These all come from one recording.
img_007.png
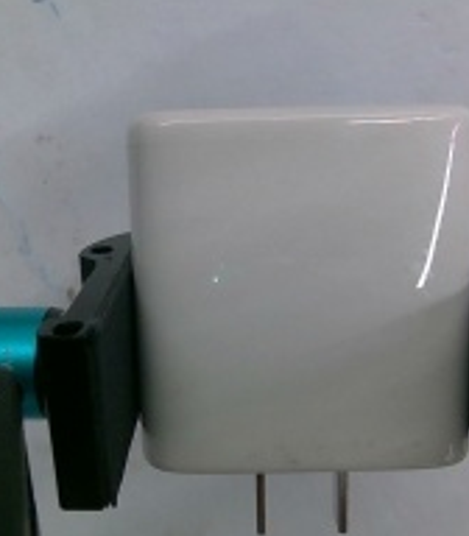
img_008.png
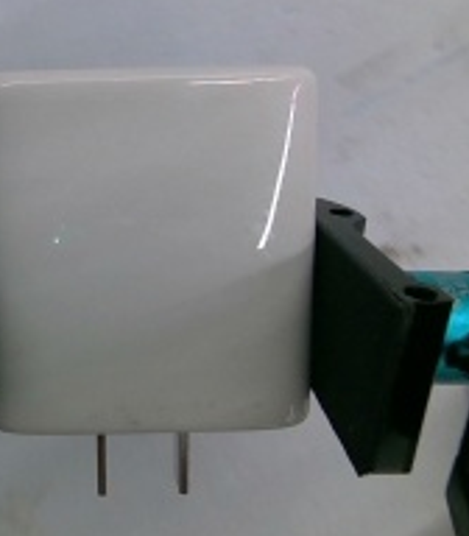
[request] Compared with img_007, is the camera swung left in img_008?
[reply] No
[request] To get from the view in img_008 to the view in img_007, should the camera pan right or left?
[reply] Left
